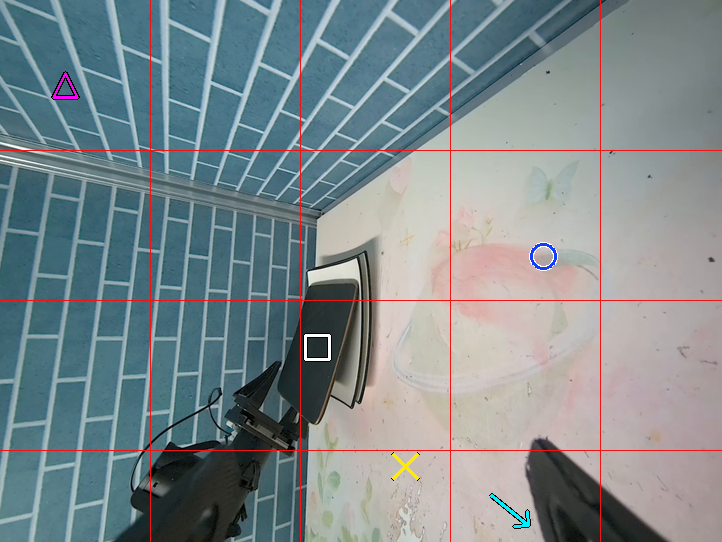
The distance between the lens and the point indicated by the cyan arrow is 24.6cm.
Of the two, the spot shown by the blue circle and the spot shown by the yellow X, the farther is the spot shown by the yellow X.
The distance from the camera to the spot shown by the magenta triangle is 40.3cm.
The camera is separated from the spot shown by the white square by 51.0cm.
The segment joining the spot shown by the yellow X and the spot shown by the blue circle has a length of 29.6cm.
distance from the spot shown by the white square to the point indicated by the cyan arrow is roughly 35.1cm
